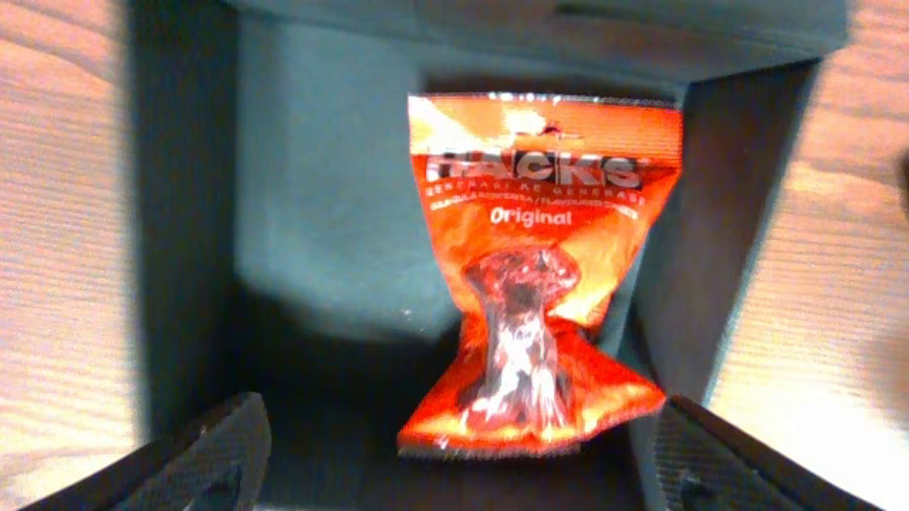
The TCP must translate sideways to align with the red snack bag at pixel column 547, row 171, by 1.4 in to the right.
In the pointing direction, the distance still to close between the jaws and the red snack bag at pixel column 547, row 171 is 4.1 in.
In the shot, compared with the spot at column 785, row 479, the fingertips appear higher.
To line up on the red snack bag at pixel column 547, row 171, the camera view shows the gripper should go up.
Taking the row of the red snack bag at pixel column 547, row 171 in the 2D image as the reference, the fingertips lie below it.
